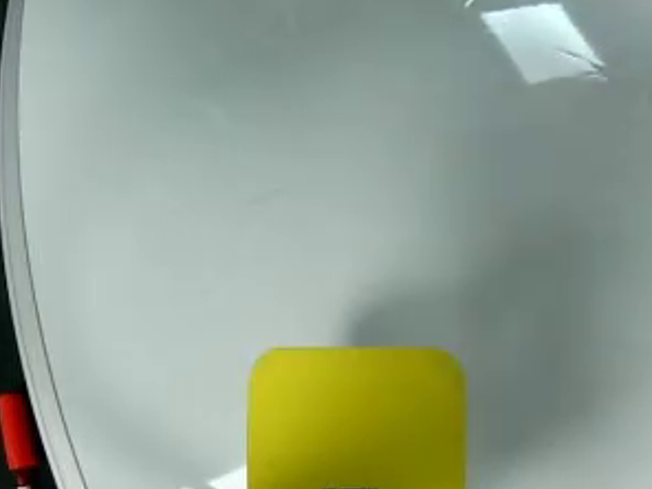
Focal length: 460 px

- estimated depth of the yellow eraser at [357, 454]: 8.6 cm
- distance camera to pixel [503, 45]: 20.7 cm
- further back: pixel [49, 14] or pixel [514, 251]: pixel [49, 14]
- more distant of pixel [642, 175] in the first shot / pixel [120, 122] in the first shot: pixel [120, 122] in the first shot
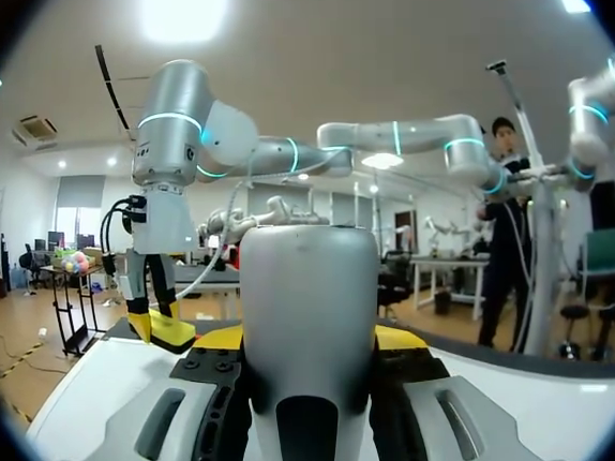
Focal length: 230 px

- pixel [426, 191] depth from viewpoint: 481.6 cm
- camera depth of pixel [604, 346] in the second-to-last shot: 16.2 cm
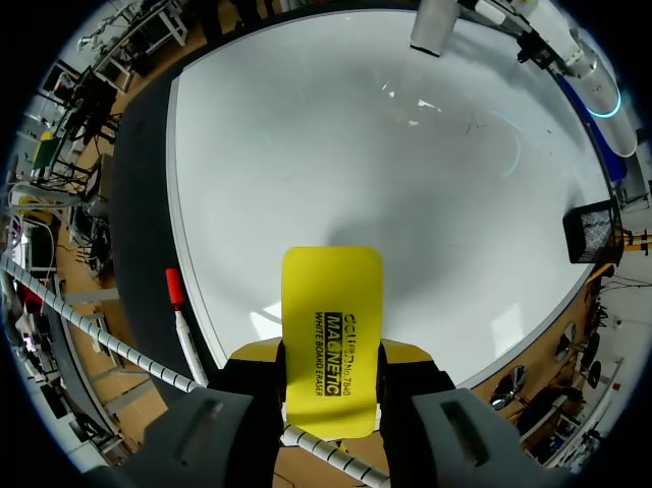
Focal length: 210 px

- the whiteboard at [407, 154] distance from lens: 17.9 cm
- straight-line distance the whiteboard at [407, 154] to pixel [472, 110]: 12.6 cm
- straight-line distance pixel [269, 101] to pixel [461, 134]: 21.5 cm
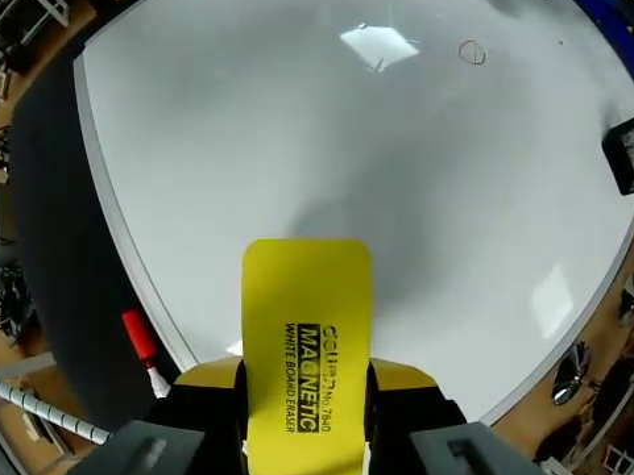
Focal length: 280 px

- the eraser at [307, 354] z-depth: 8.9 cm
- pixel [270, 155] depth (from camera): 17.9 cm
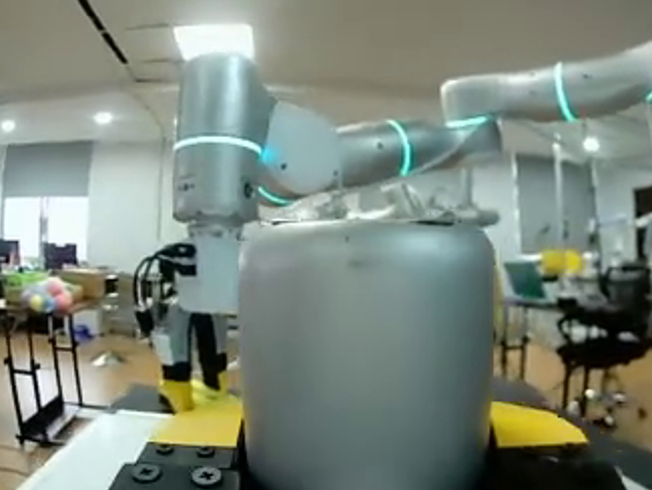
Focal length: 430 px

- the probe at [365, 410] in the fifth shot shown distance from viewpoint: 6.7 cm
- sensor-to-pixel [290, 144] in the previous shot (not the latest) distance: 17.9 cm
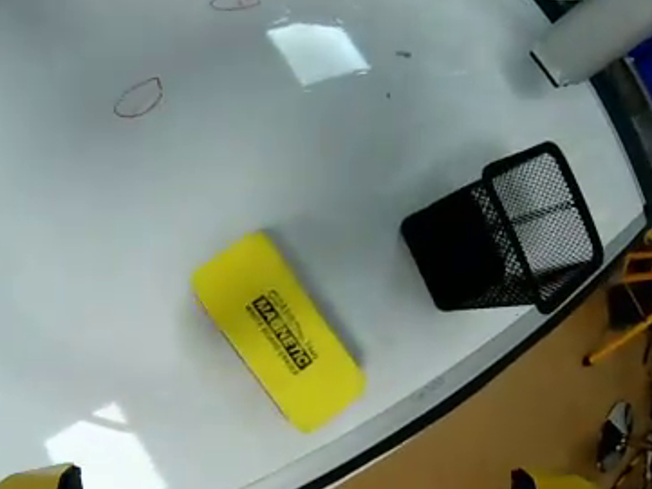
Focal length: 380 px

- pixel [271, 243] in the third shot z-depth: 18.1 cm
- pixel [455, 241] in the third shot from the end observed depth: 17.2 cm
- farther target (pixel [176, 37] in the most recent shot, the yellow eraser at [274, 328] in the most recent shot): pixel [176, 37] in the most recent shot
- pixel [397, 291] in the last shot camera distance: 25.0 cm
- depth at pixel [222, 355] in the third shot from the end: 16.8 cm
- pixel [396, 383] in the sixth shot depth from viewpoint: 23.7 cm
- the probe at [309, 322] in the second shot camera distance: 6.7 cm
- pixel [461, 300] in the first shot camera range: 17.4 cm
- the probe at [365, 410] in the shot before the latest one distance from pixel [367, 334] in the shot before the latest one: 1.3 cm
